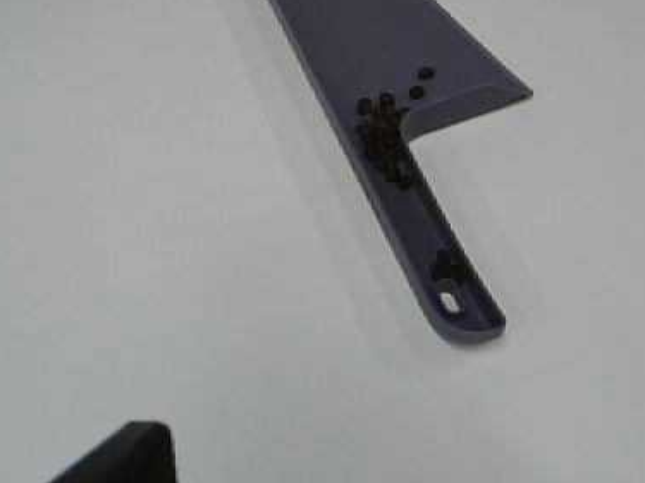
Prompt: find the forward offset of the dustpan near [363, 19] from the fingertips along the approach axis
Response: 44.5 cm.

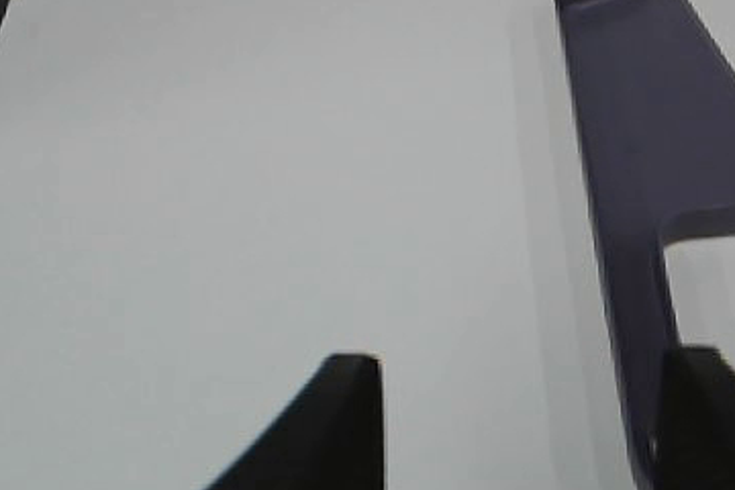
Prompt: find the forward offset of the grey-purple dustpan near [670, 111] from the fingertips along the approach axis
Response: 29.9 cm.

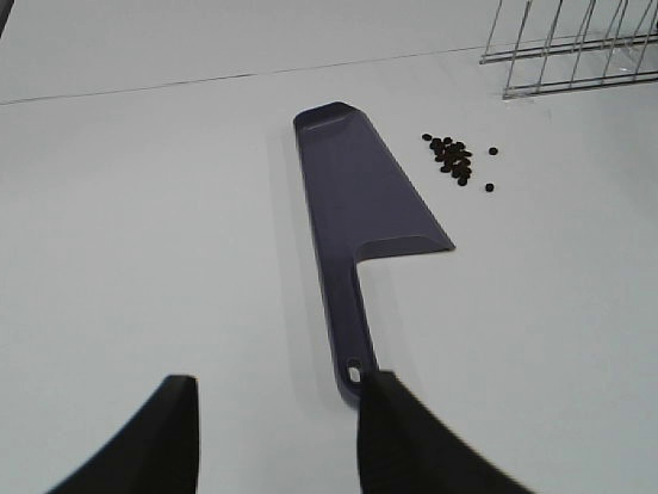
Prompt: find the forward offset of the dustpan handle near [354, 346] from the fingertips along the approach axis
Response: 20.5 cm.

